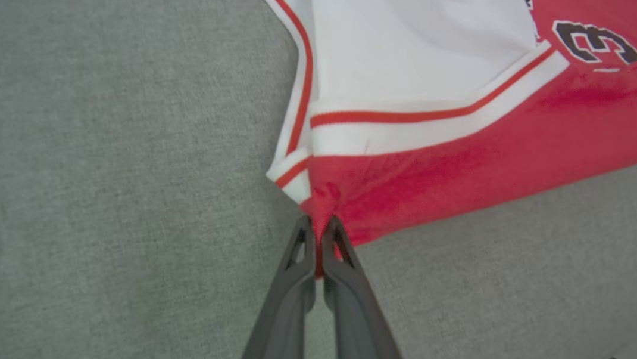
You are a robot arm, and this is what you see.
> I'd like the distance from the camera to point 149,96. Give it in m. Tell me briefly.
I'd estimate 0.118 m.
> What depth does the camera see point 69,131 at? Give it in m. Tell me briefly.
Close to 0.109 m.
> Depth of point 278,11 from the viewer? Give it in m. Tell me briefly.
0.143 m.
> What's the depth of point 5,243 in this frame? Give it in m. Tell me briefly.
It's about 0.093 m away.
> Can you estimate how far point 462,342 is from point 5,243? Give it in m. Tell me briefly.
They're about 0.188 m apart.
